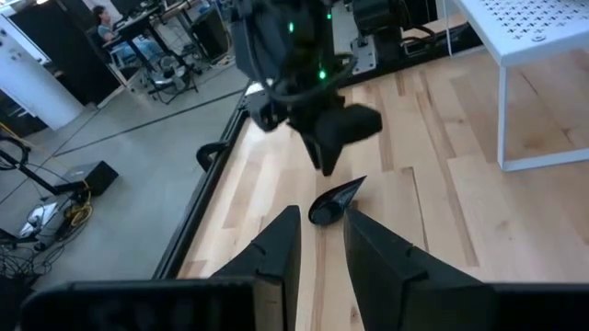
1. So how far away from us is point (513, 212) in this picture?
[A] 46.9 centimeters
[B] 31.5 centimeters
B
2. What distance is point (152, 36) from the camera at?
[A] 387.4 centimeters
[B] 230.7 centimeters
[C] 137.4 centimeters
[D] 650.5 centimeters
A
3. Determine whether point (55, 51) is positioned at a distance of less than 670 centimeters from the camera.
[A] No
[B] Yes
B
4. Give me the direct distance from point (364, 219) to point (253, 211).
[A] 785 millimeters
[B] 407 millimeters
B
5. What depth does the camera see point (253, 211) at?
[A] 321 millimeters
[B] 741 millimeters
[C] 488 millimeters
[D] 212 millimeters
C
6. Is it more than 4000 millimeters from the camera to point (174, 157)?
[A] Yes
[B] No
B
